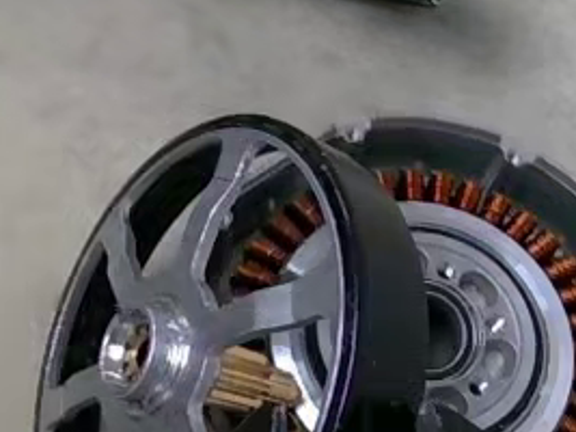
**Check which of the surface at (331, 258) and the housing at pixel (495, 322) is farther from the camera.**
housing at pixel (495, 322)

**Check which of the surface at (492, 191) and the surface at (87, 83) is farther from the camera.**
surface at (87, 83)

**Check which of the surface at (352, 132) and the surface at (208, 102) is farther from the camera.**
surface at (208, 102)

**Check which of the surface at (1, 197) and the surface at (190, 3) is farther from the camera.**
surface at (190, 3)

